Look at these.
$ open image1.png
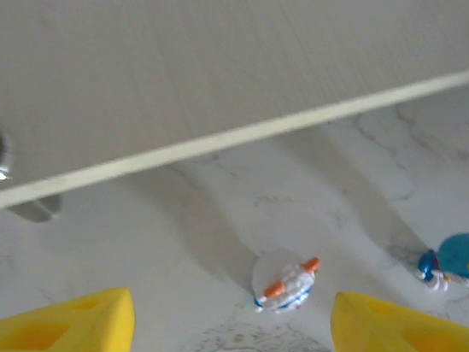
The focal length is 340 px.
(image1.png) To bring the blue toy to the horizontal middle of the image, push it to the left.
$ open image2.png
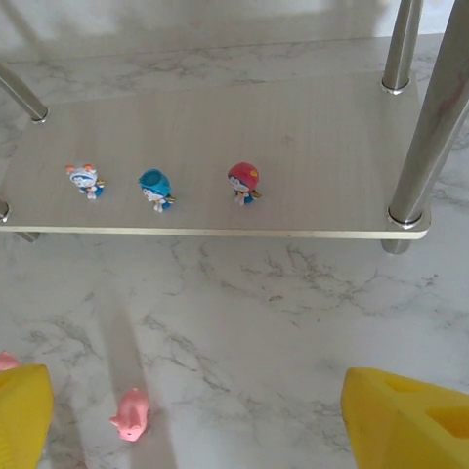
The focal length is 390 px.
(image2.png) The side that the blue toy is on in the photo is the left.
